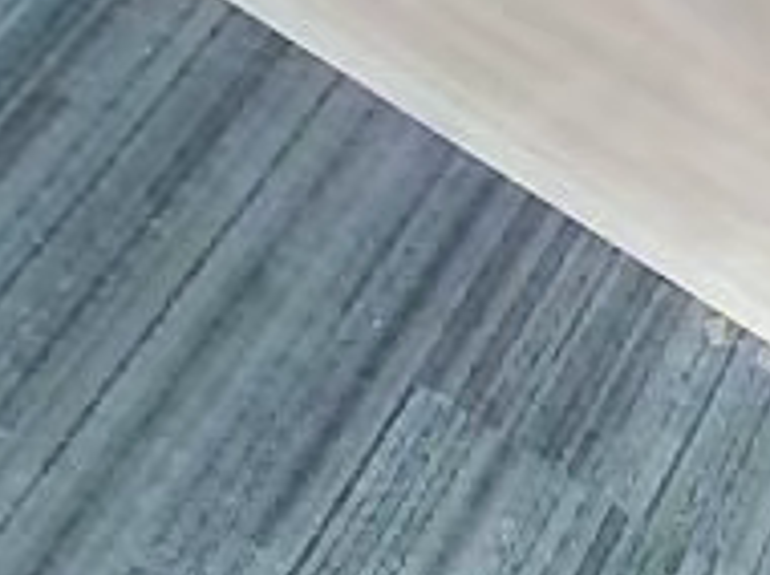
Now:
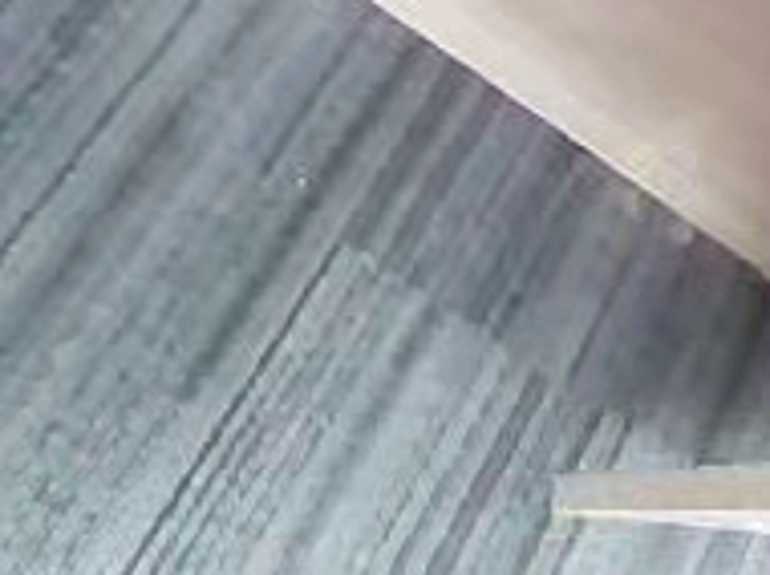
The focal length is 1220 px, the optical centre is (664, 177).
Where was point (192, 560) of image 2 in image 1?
out of view
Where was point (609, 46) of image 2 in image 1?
[681, 179]
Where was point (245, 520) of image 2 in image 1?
out of view
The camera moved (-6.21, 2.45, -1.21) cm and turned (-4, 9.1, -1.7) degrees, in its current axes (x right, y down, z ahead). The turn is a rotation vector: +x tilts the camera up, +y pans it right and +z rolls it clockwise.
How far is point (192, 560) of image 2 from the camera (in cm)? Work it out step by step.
Same point in image 1: out of view, so can't triangulate
Estimated depth ≈ 54.1 cm
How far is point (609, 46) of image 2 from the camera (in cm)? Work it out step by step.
Same point in image 1: (681, 179)
Lens distortion: small
Corrected for the turn = (681, 179) rotated by (4, -9.1, 1.7) degrees = (487, 91)
Parallax in x = 487 - 609 = -122 px
Pixels from centre = 487 - 664 = -177 px
Depth = (focal length * move right - pixels from centre * move ahead) / parallax = (1220 * (-6.21) - (-177) * (-1.21)) / (-122) = (-7576.2 - 214.17) / (-122) = -7790.37 / (-122) = 63.9 cm
